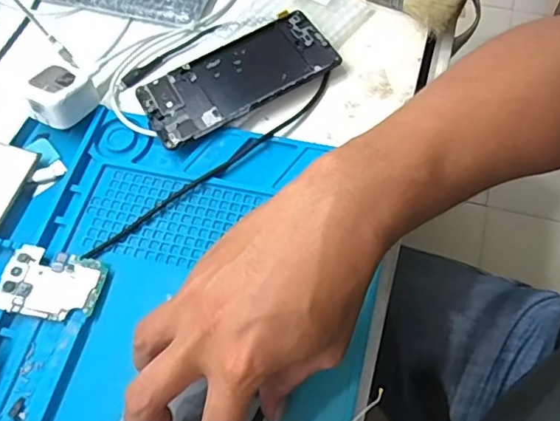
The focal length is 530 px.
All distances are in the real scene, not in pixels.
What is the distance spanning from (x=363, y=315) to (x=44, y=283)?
21.8 centimetres

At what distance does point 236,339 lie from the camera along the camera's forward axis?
25.4 centimetres

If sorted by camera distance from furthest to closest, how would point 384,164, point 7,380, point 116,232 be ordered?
point 116,232 > point 7,380 > point 384,164

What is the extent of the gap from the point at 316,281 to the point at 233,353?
0.051 meters

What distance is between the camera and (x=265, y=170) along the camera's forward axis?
1.340ft

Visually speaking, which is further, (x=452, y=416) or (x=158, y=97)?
(x=452, y=416)

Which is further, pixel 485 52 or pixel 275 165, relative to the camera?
pixel 275 165

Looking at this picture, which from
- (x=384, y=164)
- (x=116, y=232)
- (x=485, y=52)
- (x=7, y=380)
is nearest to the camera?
(x=384, y=164)

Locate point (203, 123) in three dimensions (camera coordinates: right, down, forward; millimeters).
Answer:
(-61, -69, 422)

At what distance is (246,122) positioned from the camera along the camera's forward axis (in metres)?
0.430

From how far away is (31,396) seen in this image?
0.354m

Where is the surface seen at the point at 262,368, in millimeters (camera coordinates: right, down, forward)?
(-8, 73, 254)

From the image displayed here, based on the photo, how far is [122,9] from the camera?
48.9cm

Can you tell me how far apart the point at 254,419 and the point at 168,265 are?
12.3cm

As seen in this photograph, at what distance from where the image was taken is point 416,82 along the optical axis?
0.428 m

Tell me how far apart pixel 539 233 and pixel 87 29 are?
1.006m

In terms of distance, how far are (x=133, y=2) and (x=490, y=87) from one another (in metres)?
0.342

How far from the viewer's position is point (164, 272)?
38.5cm

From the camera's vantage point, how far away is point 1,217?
1.342ft

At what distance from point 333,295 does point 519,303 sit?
336 millimetres

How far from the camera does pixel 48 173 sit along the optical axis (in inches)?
16.79

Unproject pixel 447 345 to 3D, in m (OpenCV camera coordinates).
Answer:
(0.165, 0.132, 0.519)

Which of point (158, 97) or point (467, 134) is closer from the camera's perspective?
point (467, 134)
